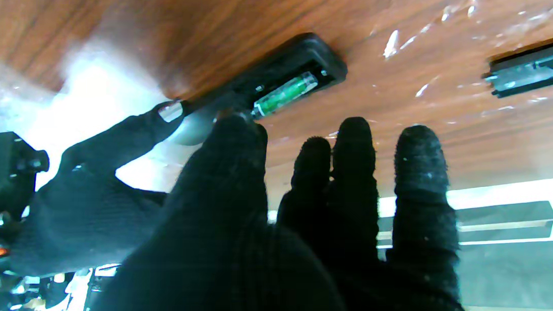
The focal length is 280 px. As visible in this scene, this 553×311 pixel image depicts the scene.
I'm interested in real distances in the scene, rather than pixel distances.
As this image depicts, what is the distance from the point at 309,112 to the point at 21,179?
201 mm

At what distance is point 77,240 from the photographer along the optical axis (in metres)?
0.150

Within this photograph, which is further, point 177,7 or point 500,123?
point 500,123

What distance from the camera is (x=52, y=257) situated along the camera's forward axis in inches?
5.95

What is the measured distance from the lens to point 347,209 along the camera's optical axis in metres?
0.119

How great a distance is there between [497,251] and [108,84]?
54.3 cm

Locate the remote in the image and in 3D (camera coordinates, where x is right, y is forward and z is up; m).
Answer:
(289, 78), at (0.007, 0.155, 0.044)

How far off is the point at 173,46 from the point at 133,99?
6.5cm

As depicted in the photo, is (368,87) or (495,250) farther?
(495,250)

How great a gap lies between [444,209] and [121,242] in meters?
0.164

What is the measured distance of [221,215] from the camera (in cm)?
7.0

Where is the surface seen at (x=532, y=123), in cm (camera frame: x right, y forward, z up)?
(21.0, 23.2, 2.7)

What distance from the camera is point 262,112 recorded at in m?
0.173

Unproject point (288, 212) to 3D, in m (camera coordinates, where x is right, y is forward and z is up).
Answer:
(0.005, 0.129, -0.026)

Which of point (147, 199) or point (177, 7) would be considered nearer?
point (177, 7)

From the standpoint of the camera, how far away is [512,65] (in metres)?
0.153

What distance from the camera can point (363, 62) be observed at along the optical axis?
154 millimetres

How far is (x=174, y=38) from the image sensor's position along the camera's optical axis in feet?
0.433
